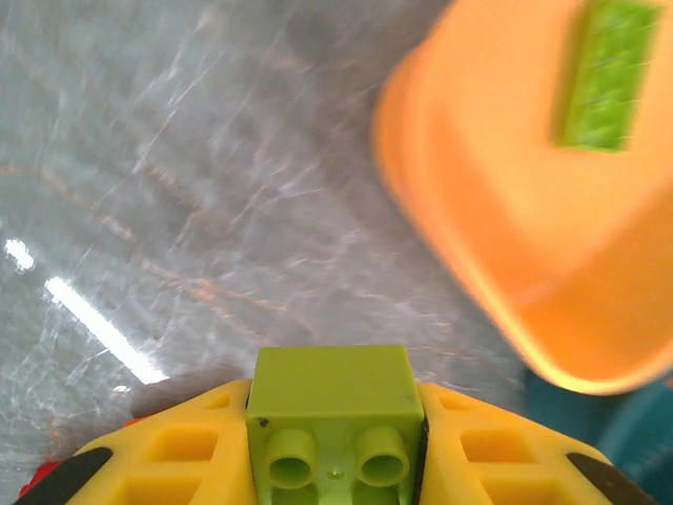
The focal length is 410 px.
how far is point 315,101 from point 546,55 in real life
10.9cm.

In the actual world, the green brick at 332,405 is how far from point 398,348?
2.0cm.

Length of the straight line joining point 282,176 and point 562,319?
15.0cm.

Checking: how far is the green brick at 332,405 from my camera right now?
7.3cm.

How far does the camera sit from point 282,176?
17.4cm.

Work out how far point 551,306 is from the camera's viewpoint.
20.9cm.

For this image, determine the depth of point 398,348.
8.6cm.

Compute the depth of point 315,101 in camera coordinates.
17.0cm.

